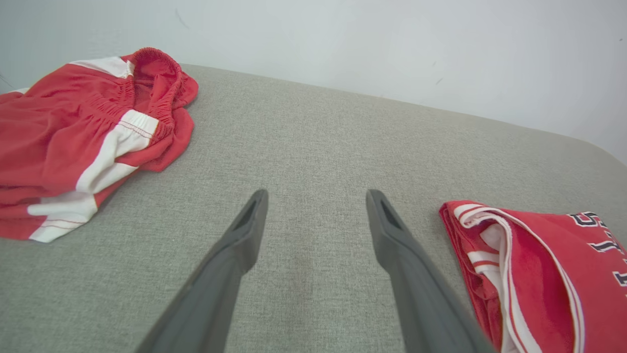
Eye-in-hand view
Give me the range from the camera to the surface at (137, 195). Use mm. 193 mm
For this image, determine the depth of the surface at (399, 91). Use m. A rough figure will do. 0.58 m
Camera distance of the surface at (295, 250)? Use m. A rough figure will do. 0.19 m
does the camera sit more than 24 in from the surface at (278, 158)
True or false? False
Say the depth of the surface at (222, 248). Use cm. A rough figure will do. 8 cm
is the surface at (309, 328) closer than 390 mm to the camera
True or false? True
